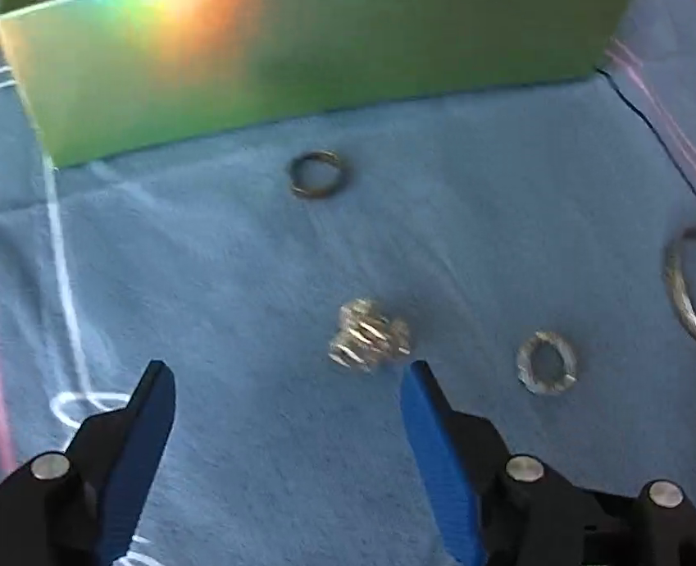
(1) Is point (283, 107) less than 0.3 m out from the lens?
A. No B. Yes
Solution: B.
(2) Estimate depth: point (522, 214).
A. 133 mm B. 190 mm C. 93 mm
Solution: B.
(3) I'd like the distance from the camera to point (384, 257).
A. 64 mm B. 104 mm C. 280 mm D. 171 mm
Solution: D.
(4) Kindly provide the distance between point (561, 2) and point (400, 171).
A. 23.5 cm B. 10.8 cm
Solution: B.
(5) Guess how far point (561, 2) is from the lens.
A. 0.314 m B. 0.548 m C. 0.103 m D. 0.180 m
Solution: D.
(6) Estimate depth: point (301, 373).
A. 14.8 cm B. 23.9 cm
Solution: A.
